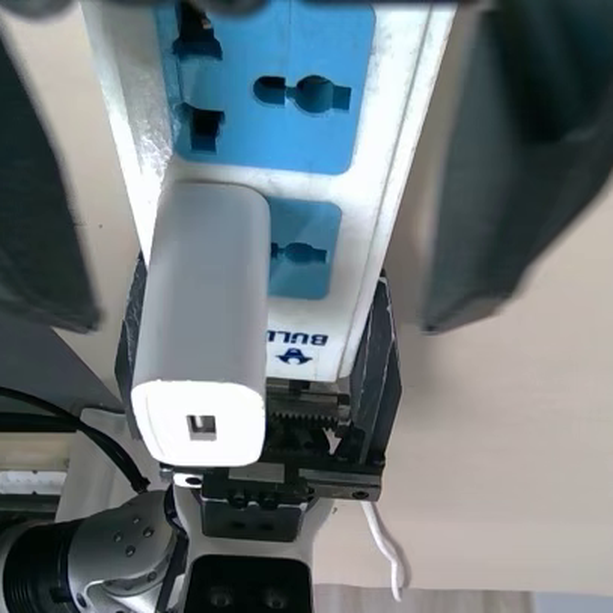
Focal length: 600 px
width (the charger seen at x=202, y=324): 2.3 cm.
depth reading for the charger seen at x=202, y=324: 10.4 cm.
